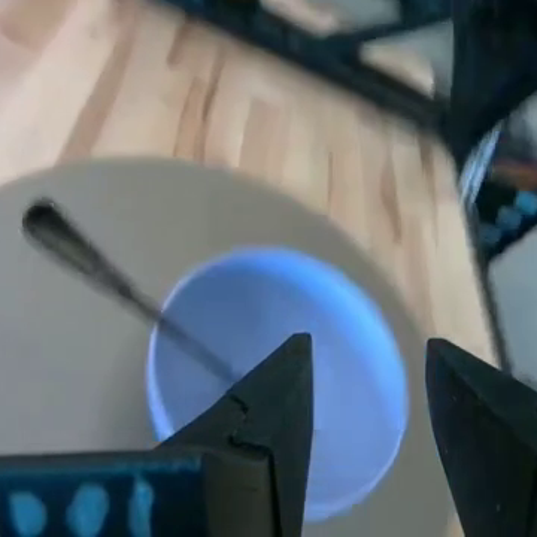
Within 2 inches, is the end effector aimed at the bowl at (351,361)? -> no
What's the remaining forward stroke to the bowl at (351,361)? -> 187 millimeters
